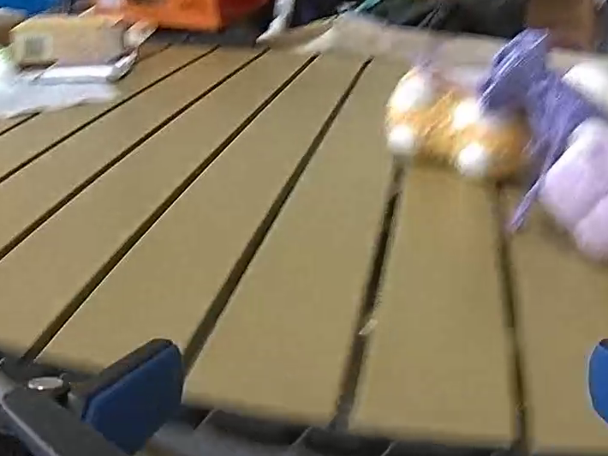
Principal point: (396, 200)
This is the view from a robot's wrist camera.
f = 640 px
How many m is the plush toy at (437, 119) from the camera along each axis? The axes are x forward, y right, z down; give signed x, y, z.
0.398, 0.030, -0.041
